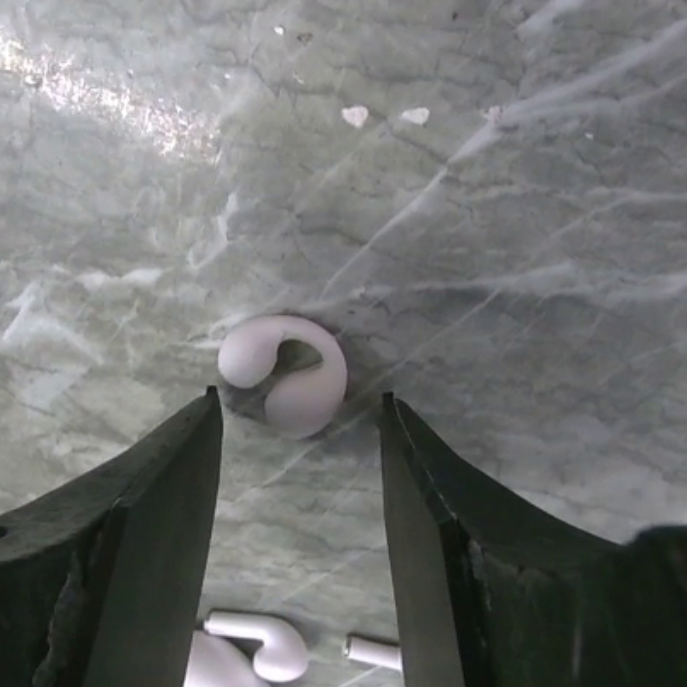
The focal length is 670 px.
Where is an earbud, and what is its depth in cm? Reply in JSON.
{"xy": [280, 662], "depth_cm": 19.1}
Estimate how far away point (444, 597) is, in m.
0.071
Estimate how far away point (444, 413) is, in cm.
15.2
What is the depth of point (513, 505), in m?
0.087
